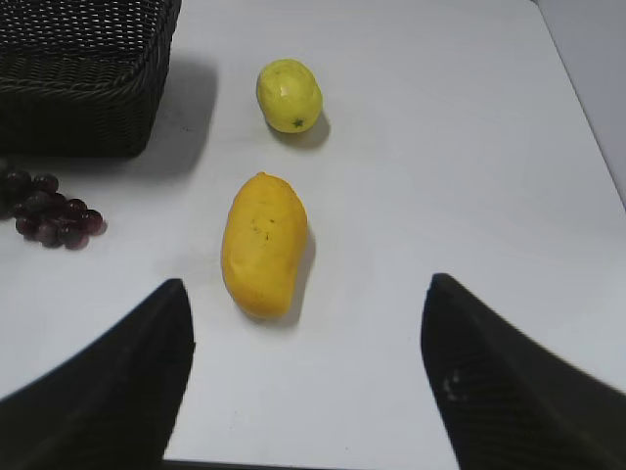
Quick check: fingertips to the orange-yellow mango at pixel column 263, row 243, along the approach axis, how far, in inches? Answer: 7.1
What distance is the lemon at pixel column 288, row 95 from the camera at, in inches? Answer: 15.8
Which way should the end effector shift to line up with the orange-yellow mango at pixel column 263, row 243, left or right? Answer: left
What's the lateral misalignment of the lemon at pixel column 288, row 95 relative to the jaws, in inches? Answer: left: 0.5
